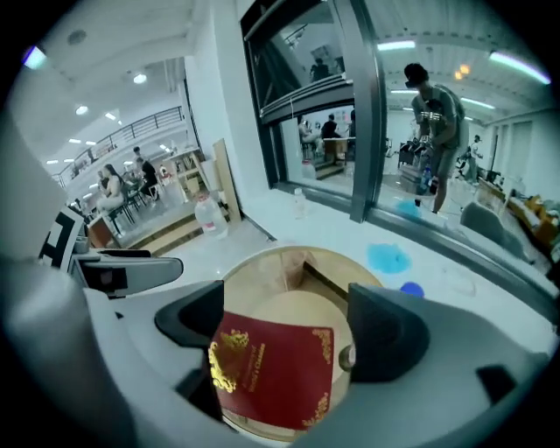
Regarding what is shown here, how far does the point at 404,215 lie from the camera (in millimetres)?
591

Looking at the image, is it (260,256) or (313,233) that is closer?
(260,256)

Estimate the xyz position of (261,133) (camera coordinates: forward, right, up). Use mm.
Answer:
(1017, -214, 777)

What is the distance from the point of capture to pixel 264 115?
0.93 m

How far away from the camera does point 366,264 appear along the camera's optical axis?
457 mm

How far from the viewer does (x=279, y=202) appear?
1.06m

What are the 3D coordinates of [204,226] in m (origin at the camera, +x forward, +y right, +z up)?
(1.198, -0.818, -0.046)

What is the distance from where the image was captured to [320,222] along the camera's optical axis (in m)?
0.74

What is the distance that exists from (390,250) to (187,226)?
1.95 meters

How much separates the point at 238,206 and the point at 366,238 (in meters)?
1.47

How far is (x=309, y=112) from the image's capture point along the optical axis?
0.66 meters

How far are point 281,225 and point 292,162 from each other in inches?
32.50

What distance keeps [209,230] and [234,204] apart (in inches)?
19.23

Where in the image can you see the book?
[275, 372]

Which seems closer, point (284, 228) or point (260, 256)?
point (260, 256)

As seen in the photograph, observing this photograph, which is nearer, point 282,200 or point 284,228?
point 284,228

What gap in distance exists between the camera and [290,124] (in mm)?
1110

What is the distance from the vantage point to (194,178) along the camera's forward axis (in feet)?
7.04
